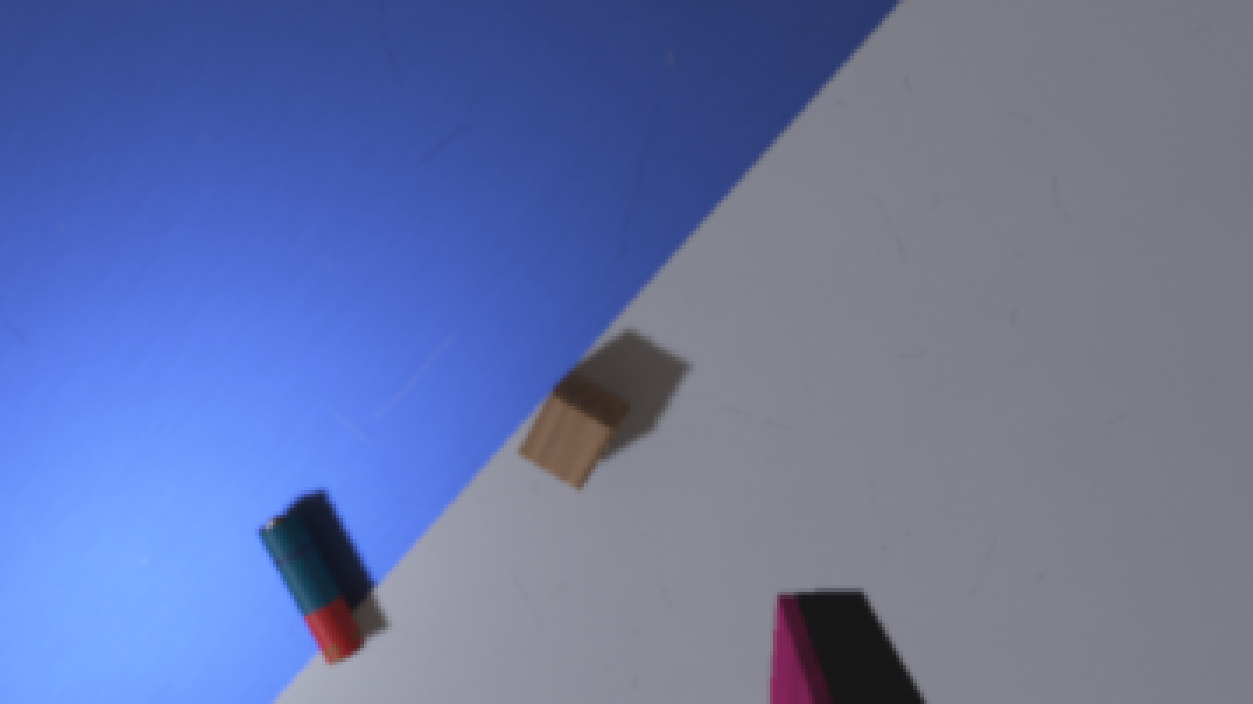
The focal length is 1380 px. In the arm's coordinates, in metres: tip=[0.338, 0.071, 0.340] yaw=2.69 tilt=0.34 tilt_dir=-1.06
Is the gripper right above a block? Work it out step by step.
Block: at (575, 429)
Going straight down, the gripper lands at: (721, 224)
Gap right in the picture ≈ -0.038 m
Gap up in the picture ≈ -0.055 m
Picture right, in the arm's axes = (cos(yaw), sin(yaw)) = (cos(2.69), sin(2.69)) = (-0.900, 0.436)
Picture up, in the arm's axes = (-sin(yaw), cos(yaw)) = (-0.436, -0.900)
Move = gap right × picture right + gap up × picture up = -0.038 × (-0.900, 0.436) + (-0.055) × (-0.436, -0.900) = (0.058, 0.033) m
Target = tip + move = (0.338, 0.071) + (0.058, 0.033) = (0.396, 0.104) m
Distance to move = √(0.058² + 0.033²) = 0.067 m
Lined up (within 0.02 m)? 0.067 ≥ 0.02, so no
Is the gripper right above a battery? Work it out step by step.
Battery: at (313, 586)
Going straight down, the gripper lands at: (721, 224)
Gap right in the picture ≈ -0.128 m
Gap up in the picture ≈ -0.117 m
Picture right, in the arm's axes = (cos(yaw), sin(yaw)) = (cos(2.69), sin(2.69)) = (-0.900, 0.436)
Picture up, in the arm's axes = (-sin(yaw), cos(yaw)) = (-0.436, -0.900)
Move = gap right × picture right + gap up × picture up = -0.128 × (-0.900, 0.436) + (-0.117) × (-0.436, -0.900) = (0.166, 0.049) m
Target = tip + move = (0.338, 0.071) + (0.166, 0.049) = (0.504, 0.120) m
Distance to move = √(0.166² + 0.049²) = 0.173 m
Lined up (within 0.02 m)? 0.173 ≥ 0.02, so no
